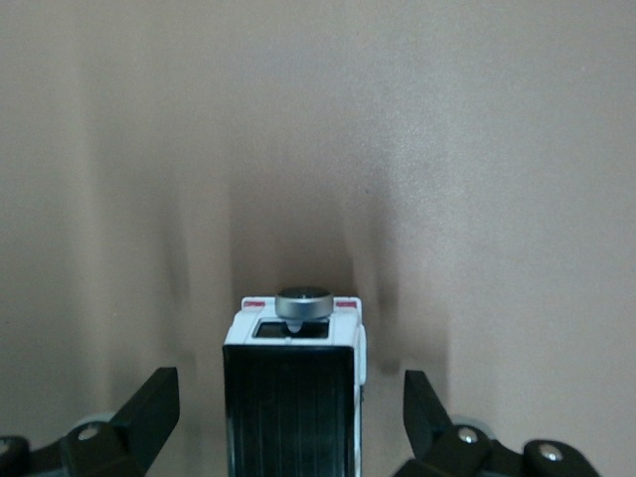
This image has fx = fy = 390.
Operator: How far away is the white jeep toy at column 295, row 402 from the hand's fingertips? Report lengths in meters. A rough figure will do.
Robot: Approximately 0.04m.
